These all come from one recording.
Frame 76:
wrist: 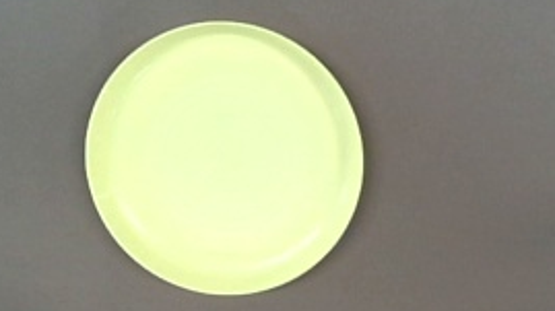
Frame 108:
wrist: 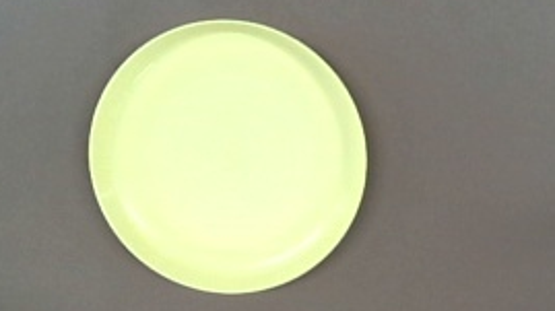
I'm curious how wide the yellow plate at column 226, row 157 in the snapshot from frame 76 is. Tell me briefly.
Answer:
Around 18.7 centimeters across.
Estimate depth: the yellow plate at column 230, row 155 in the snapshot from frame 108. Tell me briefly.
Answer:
About 54.4 centimeters from the camera.
